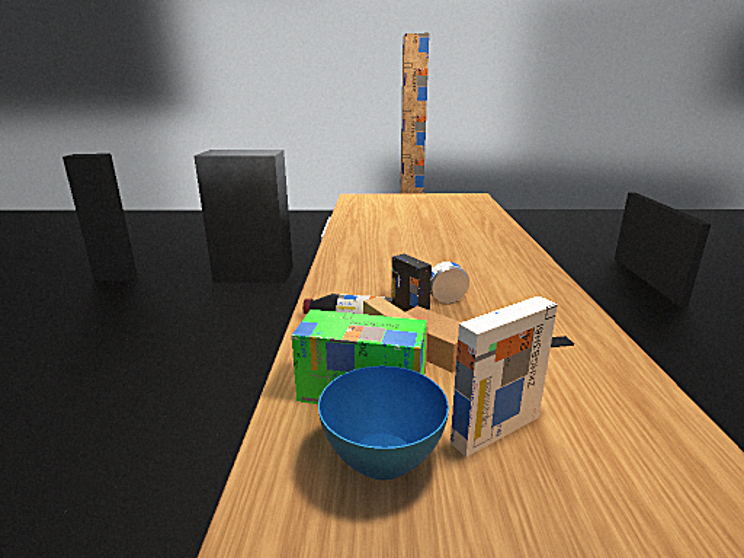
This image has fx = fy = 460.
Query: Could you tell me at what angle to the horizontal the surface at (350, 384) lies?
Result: 78°.
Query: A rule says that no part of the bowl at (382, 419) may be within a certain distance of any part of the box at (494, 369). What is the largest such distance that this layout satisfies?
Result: 0.5 in.
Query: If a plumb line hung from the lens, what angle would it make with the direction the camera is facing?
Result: 67°.
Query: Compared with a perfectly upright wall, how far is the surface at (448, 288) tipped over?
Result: 0°.
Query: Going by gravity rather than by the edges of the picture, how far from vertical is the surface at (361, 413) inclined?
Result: 32°.
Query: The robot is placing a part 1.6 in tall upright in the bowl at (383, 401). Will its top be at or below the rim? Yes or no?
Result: Yes.
